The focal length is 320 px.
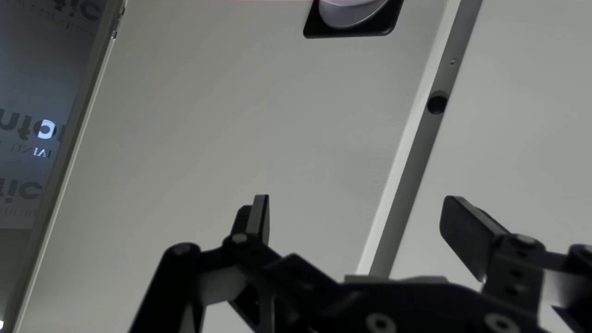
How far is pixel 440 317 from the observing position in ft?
0.252

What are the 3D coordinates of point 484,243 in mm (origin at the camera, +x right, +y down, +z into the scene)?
(74, 30, 122)

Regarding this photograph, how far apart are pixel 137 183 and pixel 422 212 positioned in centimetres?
38.2

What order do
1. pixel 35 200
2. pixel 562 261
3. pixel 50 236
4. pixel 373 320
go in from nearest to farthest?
1. pixel 373 320
2. pixel 562 261
3. pixel 50 236
4. pixel 35 200

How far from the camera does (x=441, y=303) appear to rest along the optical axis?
8.1 cm

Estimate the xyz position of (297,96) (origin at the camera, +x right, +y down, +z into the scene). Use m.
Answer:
(0.006, -0.067, 0.303)

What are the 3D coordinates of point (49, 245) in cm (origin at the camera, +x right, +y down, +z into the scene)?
(-45.4, 15.0, 59.4)

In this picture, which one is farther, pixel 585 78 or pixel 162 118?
pixel 162 118

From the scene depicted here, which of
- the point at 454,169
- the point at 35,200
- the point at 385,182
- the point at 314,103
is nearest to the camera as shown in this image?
the point at 454,169

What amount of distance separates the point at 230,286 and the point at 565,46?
0.234m

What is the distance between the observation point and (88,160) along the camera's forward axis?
55.5cm

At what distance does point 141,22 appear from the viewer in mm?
519

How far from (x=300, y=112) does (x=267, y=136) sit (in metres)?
0.043

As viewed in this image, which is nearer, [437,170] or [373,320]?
[373,320]

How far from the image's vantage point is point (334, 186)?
0.261 metres

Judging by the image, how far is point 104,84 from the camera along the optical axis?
573mm

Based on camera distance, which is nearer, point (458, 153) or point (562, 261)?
point (562, 261)

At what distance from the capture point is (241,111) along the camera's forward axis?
0.345 m

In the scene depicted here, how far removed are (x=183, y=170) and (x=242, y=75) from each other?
0.136 meters

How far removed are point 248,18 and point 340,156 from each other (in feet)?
0.694

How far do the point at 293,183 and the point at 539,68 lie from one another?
7.57 inches

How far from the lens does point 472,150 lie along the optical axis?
0.686 feet

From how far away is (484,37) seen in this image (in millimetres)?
217
